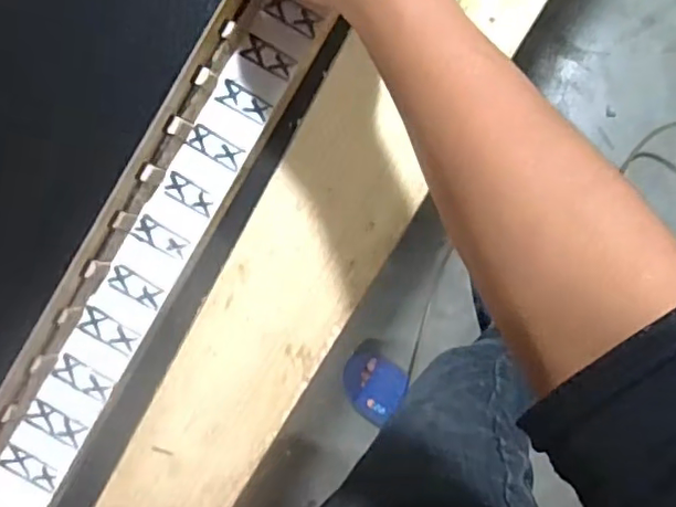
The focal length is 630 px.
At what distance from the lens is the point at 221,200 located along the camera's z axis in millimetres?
388

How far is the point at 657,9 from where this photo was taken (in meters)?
1.09

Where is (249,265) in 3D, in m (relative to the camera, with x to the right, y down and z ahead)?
(-0.054, 0.007, 0.406)

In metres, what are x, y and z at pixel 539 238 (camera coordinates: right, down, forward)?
(0.070, -0.005, 0.209)

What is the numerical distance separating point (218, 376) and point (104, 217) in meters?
0.12

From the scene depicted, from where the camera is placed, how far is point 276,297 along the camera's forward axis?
15.91 inches

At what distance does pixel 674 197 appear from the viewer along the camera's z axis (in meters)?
1.10

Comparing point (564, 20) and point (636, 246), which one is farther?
point (564, 20)

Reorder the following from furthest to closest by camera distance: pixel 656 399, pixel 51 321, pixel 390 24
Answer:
pixel 51 321 → pixel 390 24 → pixel 656 399

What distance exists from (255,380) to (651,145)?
3.242 feet

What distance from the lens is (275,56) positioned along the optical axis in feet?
1.25

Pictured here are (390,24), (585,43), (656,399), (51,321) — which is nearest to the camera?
(656,399)

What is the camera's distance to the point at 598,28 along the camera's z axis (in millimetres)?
1105

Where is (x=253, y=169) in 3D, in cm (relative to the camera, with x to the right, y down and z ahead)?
(-5.1, -5.3, 40.1)

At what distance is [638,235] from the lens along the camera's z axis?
0.649 feet

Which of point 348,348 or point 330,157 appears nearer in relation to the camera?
point 330,157

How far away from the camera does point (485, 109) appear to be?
0.23 metres

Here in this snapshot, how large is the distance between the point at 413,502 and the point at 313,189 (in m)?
0.24

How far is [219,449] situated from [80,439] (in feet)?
0.26

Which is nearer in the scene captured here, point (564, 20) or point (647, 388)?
point (647, 388)

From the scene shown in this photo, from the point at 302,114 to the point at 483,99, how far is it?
0.18 m

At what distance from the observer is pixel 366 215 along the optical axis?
0.40 meters

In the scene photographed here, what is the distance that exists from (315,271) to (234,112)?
0.353 ft
